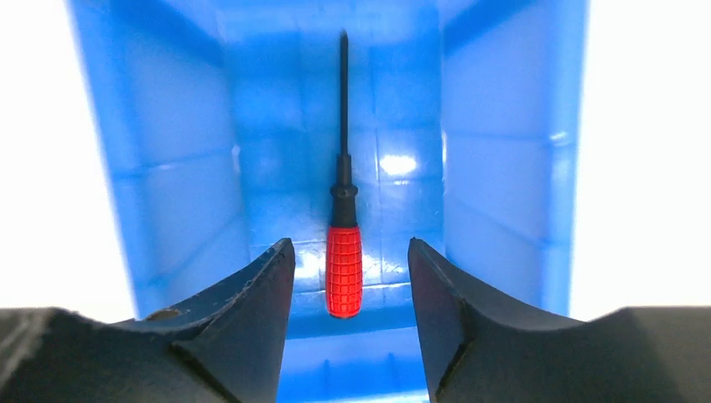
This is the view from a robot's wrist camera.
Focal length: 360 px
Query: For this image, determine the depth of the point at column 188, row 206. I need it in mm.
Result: Looks like 152 mm.
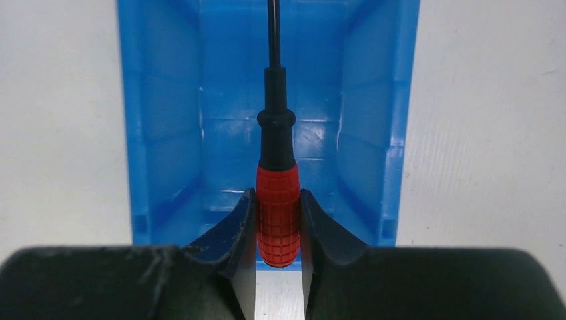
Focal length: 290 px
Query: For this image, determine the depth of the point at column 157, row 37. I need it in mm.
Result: Looks like 167 mm.
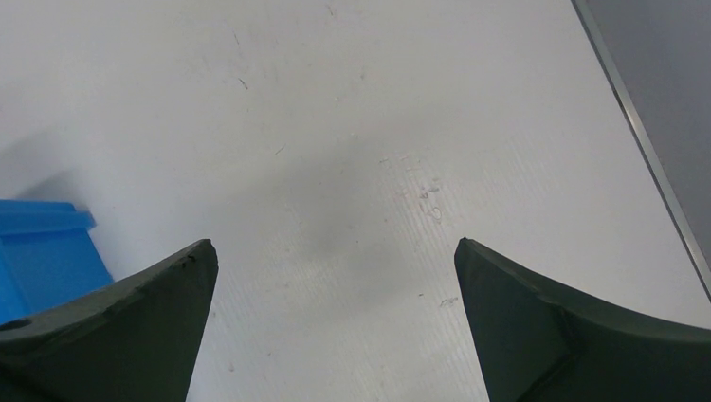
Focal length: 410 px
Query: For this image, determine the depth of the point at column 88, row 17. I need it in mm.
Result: Looks like 365 mm.
